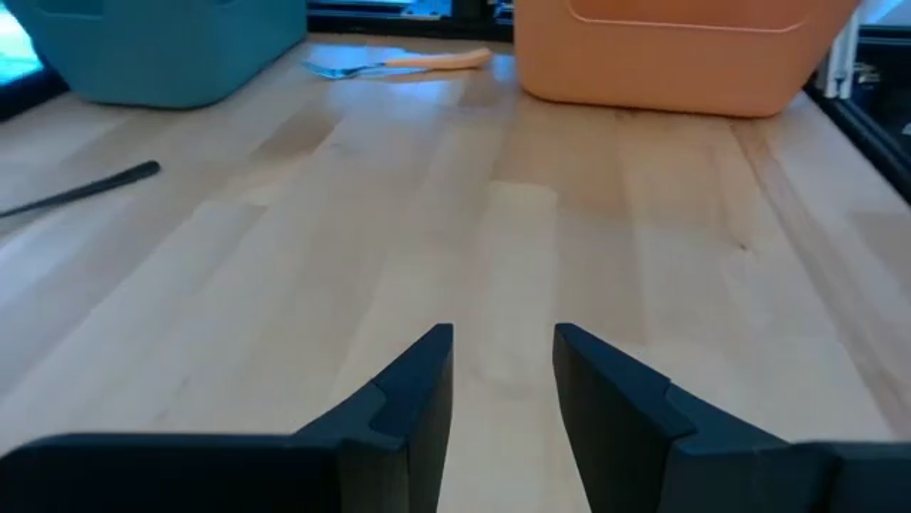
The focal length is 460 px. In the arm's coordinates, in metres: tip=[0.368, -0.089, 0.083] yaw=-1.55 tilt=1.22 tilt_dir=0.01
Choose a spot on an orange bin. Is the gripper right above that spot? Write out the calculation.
Orange bin: pixel (691, 56)
Going straight down, the gripper lands at: (480, 502)
Gap right in the image ~ 0.171 m
Gap up in the image ~ 0.308 m
Image right, in the arm's axes = (cos(yaw), sin(yaw)) = (cos(-1.55), sin(-1.55)) = (0.021, -1.000)
Image up, in the arm's axes = (-sin(yaw), cos(yaw)) = (1.000, 0.021)
Move = gap right * image right + gap up * image up = 0.171 * (0.021, -1.000) + 0.308 * (1.000, 0.021) = (0.312, -0.165) m
Goal = tip + move = (0.368, -0.089) + (0.312, -0.165) = (0.680, -0.254) m
Length of the move = sqrt(0.312**2 + (-0.165)**2) = 0.353 m
Lined up (within 0.02 m)? 0.353 >= 0.02, so no
